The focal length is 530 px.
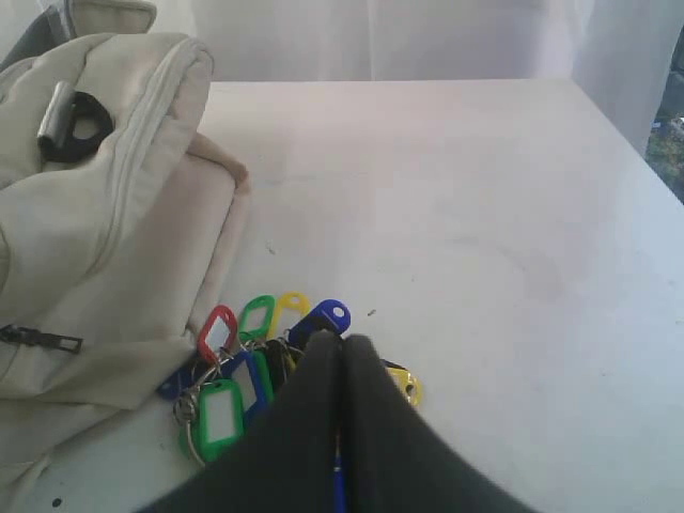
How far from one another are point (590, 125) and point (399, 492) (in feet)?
1.902

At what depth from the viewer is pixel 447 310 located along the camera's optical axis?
35.0 cm

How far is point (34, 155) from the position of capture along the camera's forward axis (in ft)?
0.865

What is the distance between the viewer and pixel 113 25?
0.383 meters

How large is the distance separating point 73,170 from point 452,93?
1.683 feet

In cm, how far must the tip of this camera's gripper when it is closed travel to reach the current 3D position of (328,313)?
18.9

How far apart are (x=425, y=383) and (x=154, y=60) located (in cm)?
24.5

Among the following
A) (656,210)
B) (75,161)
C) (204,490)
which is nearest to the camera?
(204,490)

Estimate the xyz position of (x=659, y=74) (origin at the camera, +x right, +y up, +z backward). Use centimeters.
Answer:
(43.1, 21.4, -71.8)

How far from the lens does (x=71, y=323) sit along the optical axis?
28.2 cm

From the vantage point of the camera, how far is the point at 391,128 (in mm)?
584

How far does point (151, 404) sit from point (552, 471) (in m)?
0.215

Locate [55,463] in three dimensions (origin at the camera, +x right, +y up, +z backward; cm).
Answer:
(-14.7, -11.9, -27.4)

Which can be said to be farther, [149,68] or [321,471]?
[149,68]

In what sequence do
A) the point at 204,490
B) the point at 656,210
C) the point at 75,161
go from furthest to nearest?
the point at 656,210 → the point at 75,161 → the point at 204,490

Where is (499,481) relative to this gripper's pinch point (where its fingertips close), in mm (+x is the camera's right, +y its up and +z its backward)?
(77, -87, -134)

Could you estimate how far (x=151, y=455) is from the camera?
0.275m

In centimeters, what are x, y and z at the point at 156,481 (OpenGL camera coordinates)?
(-9.1, -12.3, -26.4)

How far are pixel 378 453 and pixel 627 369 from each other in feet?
0.937

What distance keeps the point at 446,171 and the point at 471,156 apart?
0.042m

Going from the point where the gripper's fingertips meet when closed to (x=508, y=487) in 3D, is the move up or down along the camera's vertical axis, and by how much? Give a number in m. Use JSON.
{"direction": "down", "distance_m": 0.089}

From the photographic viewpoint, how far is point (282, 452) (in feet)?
0.234

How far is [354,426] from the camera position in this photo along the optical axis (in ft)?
0.270

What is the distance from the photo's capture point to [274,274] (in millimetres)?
389

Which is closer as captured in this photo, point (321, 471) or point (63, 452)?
point (321, 471)

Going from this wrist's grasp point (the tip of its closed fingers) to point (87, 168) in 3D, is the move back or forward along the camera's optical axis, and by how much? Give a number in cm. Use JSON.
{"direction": "forward", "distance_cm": 12.2}
